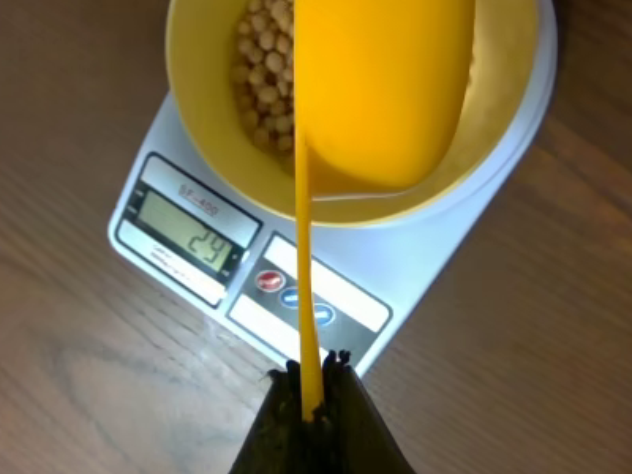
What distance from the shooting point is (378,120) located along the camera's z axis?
0.10m

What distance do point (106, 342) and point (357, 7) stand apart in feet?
0.87

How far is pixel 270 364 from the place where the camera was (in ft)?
0.92

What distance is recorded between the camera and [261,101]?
19.9 centimetres

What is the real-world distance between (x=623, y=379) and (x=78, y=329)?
0.29 metres

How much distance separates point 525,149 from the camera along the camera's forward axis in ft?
0.77

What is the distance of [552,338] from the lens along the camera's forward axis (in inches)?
9.72

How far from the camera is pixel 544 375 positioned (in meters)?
0.25

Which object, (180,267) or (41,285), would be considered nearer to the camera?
(180,267)

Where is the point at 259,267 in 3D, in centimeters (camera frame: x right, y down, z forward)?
(-2.7, 1.5, 25.0)

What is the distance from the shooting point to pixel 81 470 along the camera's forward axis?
0.32 meters

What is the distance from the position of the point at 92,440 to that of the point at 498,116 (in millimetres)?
295

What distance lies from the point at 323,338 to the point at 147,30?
0.18 metres

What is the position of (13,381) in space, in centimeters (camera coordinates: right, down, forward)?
(-19.1, 9.1, 31.7)

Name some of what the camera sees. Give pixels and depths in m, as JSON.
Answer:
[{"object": "white scale", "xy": [433, 259], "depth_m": 0.229}, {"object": "pale yellow-green bowl", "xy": [195, 38], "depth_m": 0.180}, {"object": "yellow scoop", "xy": [384, 71], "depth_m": 0.096}]

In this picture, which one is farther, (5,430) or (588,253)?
(5,430)

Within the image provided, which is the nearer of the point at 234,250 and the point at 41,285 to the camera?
the point at 234,250

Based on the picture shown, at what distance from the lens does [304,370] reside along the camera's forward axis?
3.30 inches
